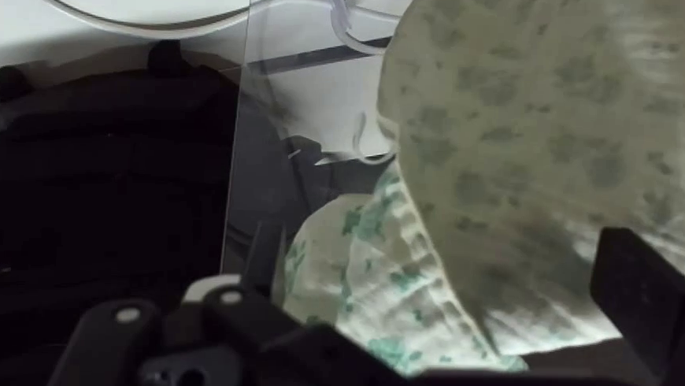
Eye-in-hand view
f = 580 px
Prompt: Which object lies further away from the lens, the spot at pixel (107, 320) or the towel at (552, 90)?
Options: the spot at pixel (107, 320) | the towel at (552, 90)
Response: the towel at (552, 90)

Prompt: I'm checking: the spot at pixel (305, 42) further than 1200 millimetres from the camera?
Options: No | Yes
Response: No

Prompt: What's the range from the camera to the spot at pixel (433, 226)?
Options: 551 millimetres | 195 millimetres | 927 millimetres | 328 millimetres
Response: 195 millimetres

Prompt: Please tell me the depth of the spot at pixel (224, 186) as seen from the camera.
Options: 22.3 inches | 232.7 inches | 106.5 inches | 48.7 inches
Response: 22.3 inches

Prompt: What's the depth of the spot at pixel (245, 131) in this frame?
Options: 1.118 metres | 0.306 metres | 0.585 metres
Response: 0.585 metres

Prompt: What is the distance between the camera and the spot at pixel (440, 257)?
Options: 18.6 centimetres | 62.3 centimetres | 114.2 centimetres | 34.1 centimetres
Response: 18.6 centimetres

